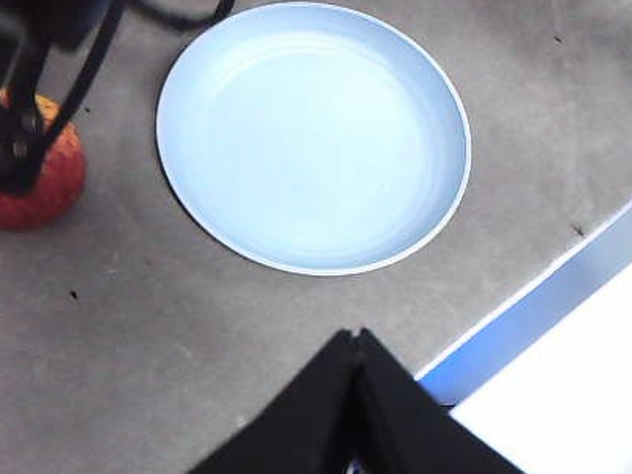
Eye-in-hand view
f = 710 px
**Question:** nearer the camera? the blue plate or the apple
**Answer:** The apple.

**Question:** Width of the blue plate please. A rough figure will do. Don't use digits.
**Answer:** One hundred ninety-eight millimetres.

